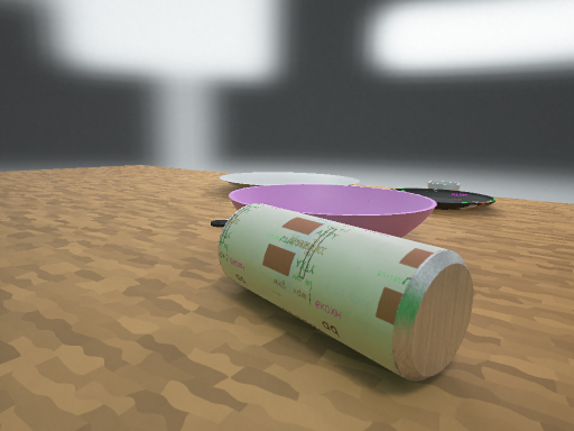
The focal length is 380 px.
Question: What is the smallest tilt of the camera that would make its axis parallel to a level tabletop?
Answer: around 11°

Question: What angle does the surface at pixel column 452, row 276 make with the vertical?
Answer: around 0°

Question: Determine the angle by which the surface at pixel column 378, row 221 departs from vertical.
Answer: around 29°

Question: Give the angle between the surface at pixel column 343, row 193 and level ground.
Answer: around 56°

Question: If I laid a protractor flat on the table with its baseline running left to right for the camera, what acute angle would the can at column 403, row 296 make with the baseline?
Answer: around 51°

